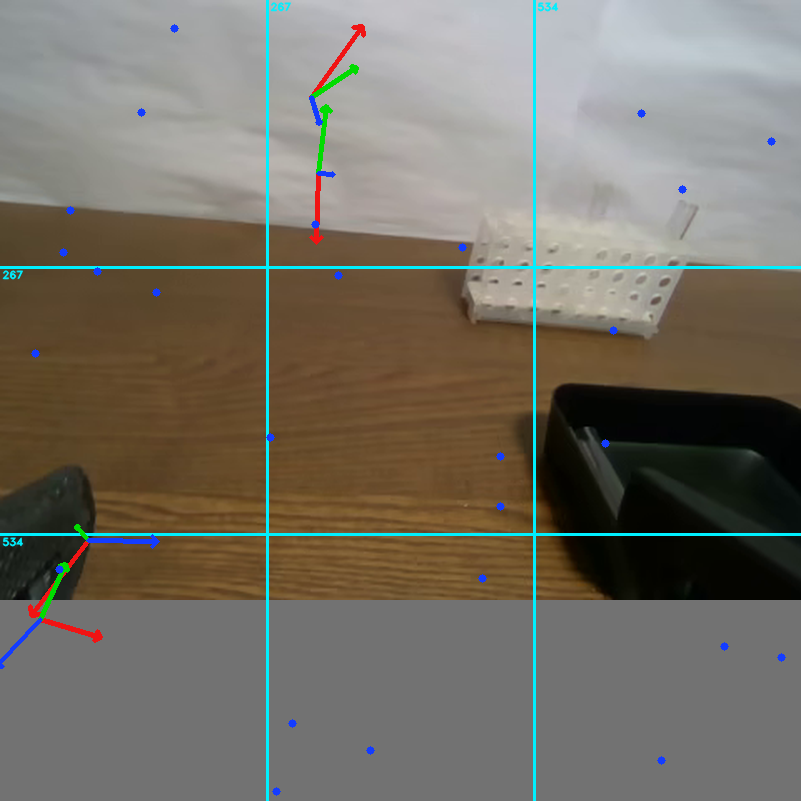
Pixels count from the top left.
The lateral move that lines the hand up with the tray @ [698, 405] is 23 cm right.
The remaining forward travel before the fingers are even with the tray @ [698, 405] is 23 cm.
